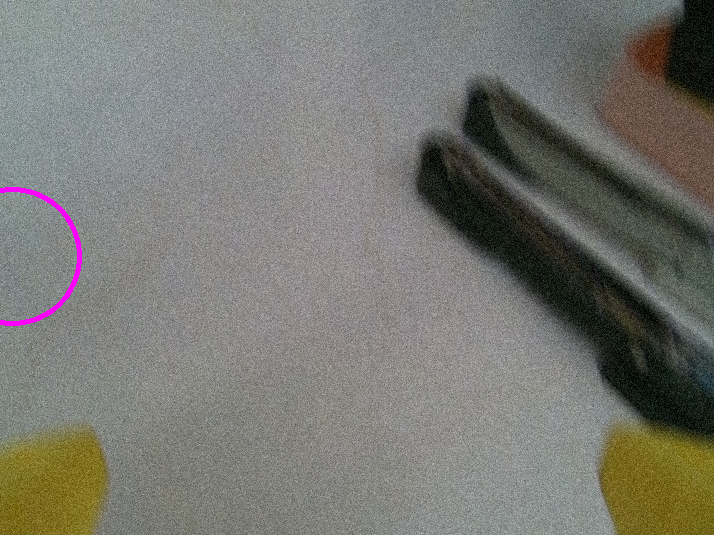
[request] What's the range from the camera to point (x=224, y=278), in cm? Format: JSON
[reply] {"answer_cm": 23.7}
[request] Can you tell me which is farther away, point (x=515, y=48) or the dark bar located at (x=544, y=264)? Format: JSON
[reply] {"answer": "point (x=515, y=48)"}
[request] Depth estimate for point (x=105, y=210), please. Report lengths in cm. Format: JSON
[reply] {"answer_cm": 25.2}
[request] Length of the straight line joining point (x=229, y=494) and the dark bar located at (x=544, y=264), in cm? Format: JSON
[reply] {"answer_cm": 16.8}
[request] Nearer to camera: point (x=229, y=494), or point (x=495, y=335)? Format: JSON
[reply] {"answer": "point (x=229, y=494)"}
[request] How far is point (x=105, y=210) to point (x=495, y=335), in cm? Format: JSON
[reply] {"answer_cm": 20.6}
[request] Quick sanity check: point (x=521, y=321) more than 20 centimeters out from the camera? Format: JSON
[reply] {"answer": true}
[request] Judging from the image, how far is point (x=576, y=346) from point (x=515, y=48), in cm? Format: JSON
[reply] {"answer_cm": 23.2}
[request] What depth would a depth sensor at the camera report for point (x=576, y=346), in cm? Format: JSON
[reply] {"answer_cm": 23.5}
